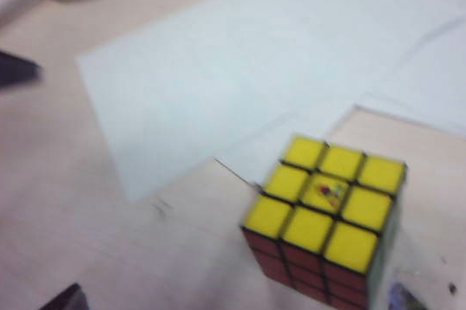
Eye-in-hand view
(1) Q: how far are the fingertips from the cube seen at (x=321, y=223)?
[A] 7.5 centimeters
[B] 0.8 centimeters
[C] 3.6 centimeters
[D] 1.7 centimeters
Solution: A
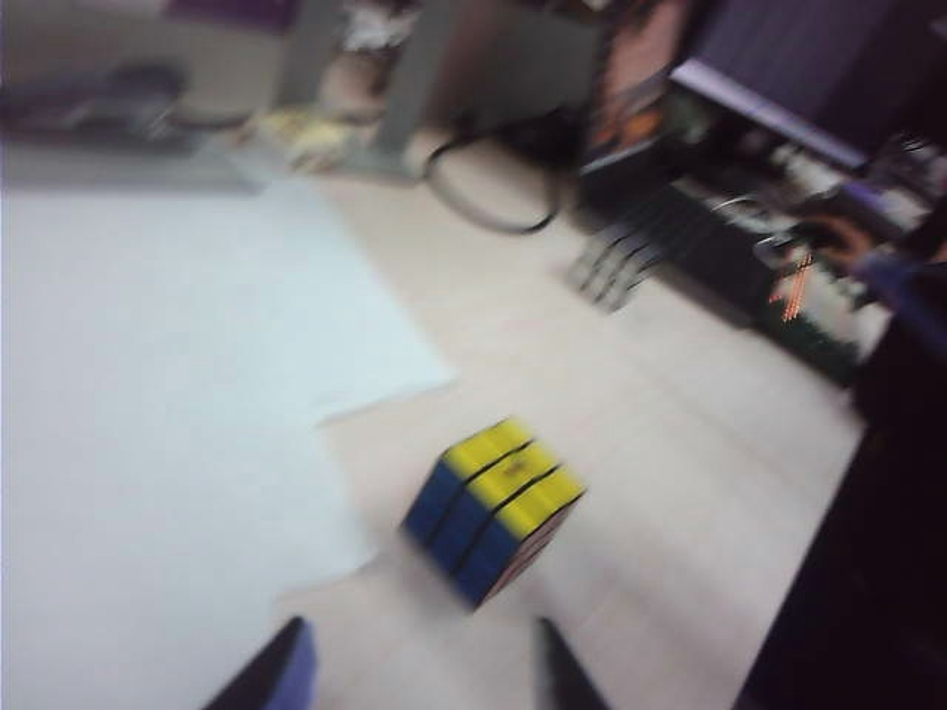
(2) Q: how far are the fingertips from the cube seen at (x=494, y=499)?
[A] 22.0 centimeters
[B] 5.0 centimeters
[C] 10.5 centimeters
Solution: A
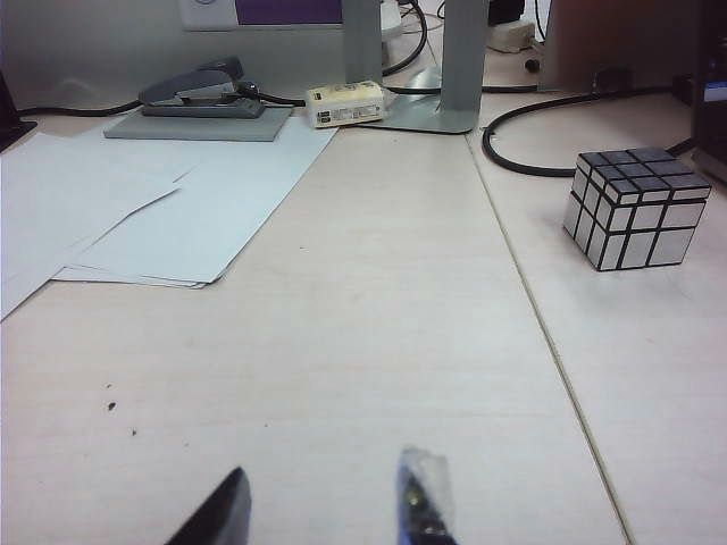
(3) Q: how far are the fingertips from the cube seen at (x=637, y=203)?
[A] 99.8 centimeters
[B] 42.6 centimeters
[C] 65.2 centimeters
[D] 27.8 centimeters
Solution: D
